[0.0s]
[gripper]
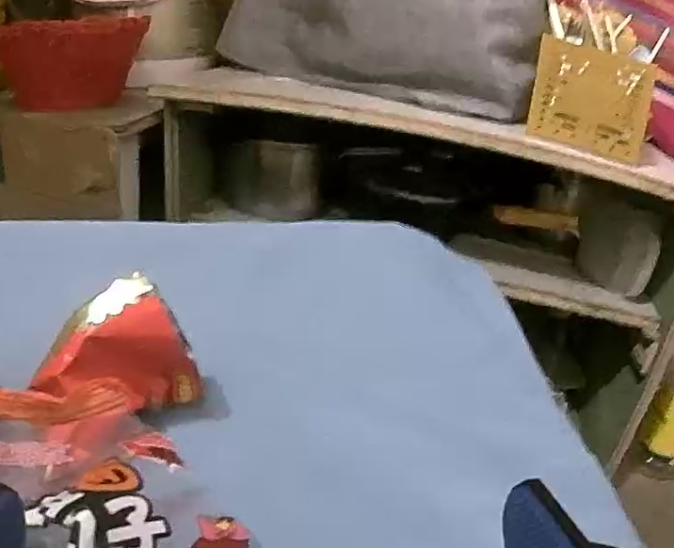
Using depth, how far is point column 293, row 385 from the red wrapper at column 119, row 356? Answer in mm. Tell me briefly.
Looks like 100 mm.

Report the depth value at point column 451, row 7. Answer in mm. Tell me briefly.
Point column 451, row 7 sits about 688 mm away.

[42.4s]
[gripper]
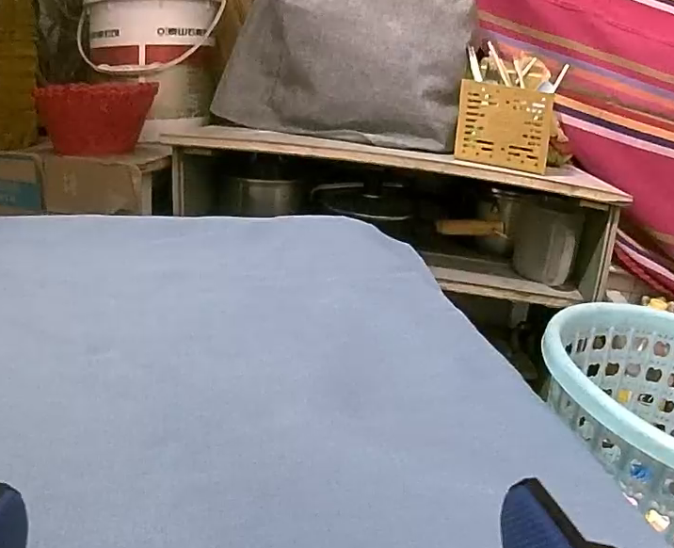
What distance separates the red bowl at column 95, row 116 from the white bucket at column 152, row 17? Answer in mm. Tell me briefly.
Approximately 285 mm.

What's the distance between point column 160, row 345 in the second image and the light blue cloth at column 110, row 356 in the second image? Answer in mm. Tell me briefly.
Roughly 35 mm in a straight line.

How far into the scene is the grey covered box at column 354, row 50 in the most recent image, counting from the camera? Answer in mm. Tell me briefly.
940 mm from the camera.

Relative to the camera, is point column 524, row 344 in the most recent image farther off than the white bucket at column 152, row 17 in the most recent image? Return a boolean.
true

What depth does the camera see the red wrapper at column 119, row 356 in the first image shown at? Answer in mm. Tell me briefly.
Its depth is about 215 mm.

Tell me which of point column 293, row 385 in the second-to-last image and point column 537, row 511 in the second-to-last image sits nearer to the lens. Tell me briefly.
Point column 537, row 511 in the second-to-last image is the nearer one.

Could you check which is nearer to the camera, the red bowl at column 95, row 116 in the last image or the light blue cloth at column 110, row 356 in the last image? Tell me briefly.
Pretty sure it's the light blue cloth.

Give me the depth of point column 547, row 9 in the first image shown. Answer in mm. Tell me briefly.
Maybe 689 mm.

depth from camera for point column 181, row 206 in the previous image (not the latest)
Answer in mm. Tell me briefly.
About 794 mm from the camera.

